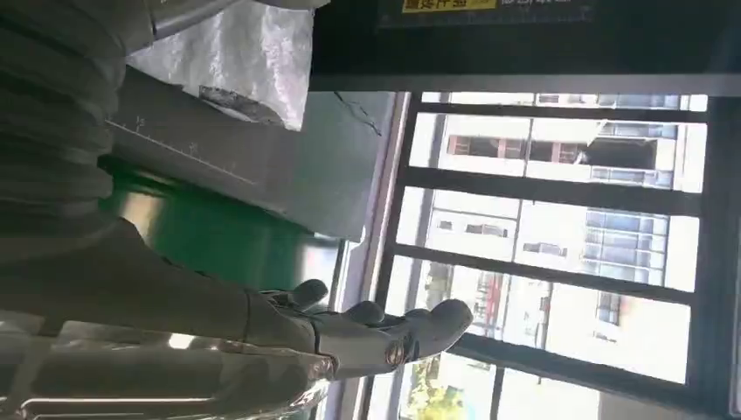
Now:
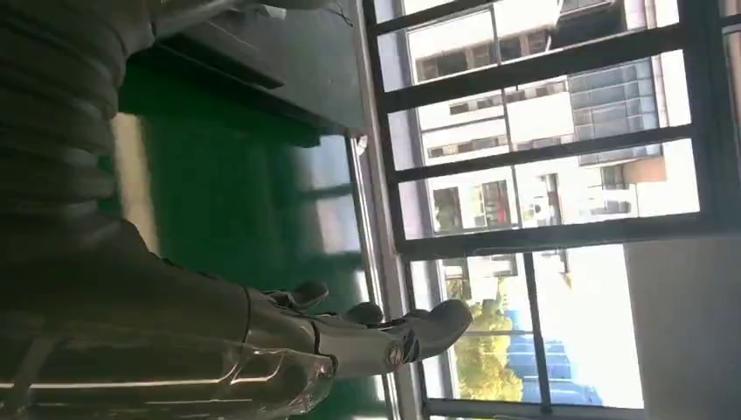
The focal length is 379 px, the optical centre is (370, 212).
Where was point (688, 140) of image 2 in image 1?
[687, 307]
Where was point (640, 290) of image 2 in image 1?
out of view
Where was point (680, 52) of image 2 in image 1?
[697, 221]
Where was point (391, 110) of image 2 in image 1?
[410, 184]
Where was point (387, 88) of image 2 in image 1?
[412, 163]
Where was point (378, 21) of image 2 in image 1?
[423, 100]
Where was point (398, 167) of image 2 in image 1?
[399, 240]
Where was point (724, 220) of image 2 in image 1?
[709, 403]
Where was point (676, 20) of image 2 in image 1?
[700, 189]
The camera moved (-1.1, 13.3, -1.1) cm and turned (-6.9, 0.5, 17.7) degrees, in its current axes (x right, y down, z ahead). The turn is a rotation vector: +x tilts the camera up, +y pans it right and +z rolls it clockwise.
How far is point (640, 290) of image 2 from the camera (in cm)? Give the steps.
Match in image 1: out of view, so can't triangulate
Depth by eye ≈ 223.7 cm
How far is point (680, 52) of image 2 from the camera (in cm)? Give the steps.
Match in image 1: (697, 221)
Lens distortion: small
With the camera's turn undone = (697, 221) rotated by (6.9, -0.5, -17.7) degrees = (678, 75)
Parallax in y = 75 − 52 = 23 px
Pixels from centre = 75 − 212 = -137 px
Depth = (focal length × move down − pixels from centre × move ahead) / parallax = (379 × 13.3 − (-137) × (-1.1)) / 23 = (5040.7 − 150.7) / 23 = 4890 / 23 = 212.6 cm
